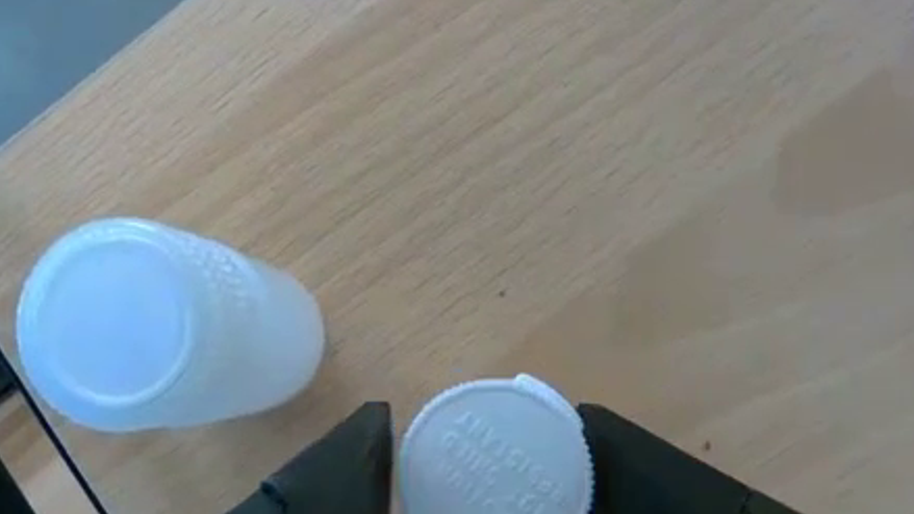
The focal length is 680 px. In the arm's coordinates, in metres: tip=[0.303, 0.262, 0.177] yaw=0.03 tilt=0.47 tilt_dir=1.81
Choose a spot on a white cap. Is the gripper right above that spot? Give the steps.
White cap: pixel (490, 475)
Spot straight below the gripper: (495, 437)
Offset right in the picture ≈ 0.000 m
Offset up in the picture ≈ -0.004 m
Picture right, in the arm's axes = (cos(yaw), sin(yaw)) = (cos(0.03), sin(0.03)) = (1.000, 0.030)
Picture up, in the arm's axes = (-sin(yaw), cos(yaw)) = (-0.030, 1.000)
Move = offset right × picture right + offset up × picture up = 0.000 × (1.000, 0.030) + (-0.004) × (-0.030, 1.000) = (0.000, -0.004) m
Goal = tip + move = (0.303, 0.262) + (0.000, -0.004) = (0.303, 0.258) m
Length of the move = √(0.000² + (-0.004)²) = 0.004 m
Lined up (within 0.02 m)? 0.004 < 0.02, so yes
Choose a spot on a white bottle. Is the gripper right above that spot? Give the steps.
White bottle: pixel (159, 329)
Spot straight below the gripper: (495, 437)
Offset right in the picture ≈ -0.048 m
Offset up in the picture ≈ 0.016 m
Picture right, in the arm's axes = (cos(yaw), sin(yaw)) = (cos(0.03), sin(0.03)) = (1.000, 0.030)
Picture up, in the arm's axes = (-sin(yaw), cos(yaw)) = (-0.030, 1.000)
Move = offset right × picture right + offset up × picture up = -0.048 × (1.000, 0.030) + 0.016 × (-0.030, 1.000) = (-0.048, 0.015) m
Goal = tip + move = (0.303, 0.262) + (-0.048, 0.015) = (0.255, 0.277) m
Length of the move = √((-0.048)² + 0.015²) = 0.050 m
Lined up (within 0.02 m)? 0.050 ≥ 0.02, so no
